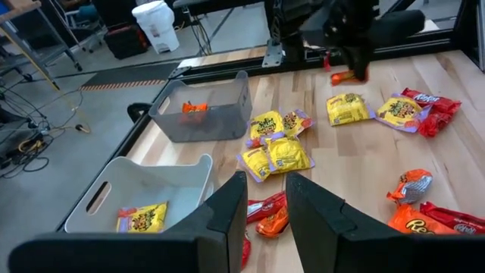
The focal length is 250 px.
Of the orange candy packet near column 271, row 226 and the white tray near column 132, row 185, which would the gripper's fingertips have to travel farther to reach?

the white tray

Toward which side of the frame must the white tray near column 132, row 185 be moved to get to the red candy packet near column 462, row 222? Say left or right.

right

hey, quick one: if someone slid the white tray near column 132, row 185 over to the red candy packet near column 462, row 222, would it be getting closer to the camera or farther from it?

closer

robot gripper, reach the red candy packet near column 462, row 222: which vertical image direction?

down

